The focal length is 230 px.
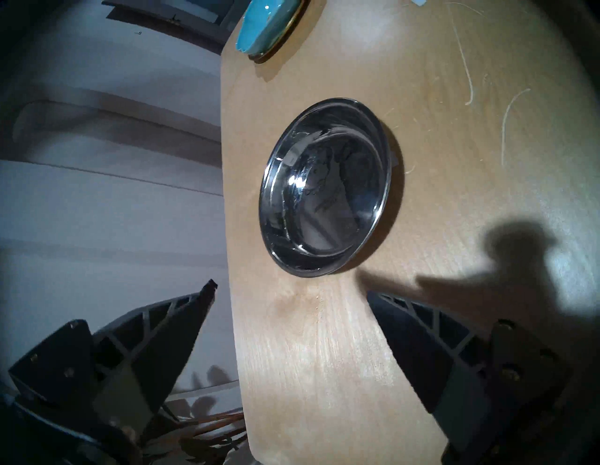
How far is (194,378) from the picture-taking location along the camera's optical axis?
4.118 feet

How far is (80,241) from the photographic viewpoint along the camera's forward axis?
1030 mm

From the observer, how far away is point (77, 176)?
44.39 inches

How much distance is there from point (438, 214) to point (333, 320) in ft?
0.507

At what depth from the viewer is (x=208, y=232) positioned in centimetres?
152.4

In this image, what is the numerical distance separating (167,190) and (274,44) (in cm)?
134.5

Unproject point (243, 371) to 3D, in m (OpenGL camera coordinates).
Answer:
(-0.094, -0.254, -0.389)

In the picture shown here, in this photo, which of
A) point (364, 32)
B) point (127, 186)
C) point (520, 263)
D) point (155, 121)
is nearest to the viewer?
point (520, 263)

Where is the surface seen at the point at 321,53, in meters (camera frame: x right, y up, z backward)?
(0.039, 0.273, -0.321)

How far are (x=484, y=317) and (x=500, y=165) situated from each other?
113 millimetres

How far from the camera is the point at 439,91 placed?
0.600ft

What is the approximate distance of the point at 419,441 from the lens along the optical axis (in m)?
0.158

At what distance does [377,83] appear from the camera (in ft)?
0.778

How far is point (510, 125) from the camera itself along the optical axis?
5.41 inches

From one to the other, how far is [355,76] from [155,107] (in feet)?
6.767

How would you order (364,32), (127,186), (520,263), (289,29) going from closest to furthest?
(520,263) < (364,32) < (289,29) < (127,186)

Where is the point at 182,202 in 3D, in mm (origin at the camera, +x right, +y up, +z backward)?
(-768, 196, -1498)

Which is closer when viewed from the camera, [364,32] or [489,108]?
[489,108]

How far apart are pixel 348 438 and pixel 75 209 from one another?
1571 millimetres

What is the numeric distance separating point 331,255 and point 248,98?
0.445 meters

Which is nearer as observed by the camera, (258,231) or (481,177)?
(481,177)

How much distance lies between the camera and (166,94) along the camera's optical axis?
1.811 metres

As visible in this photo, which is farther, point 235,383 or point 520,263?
point 235,383
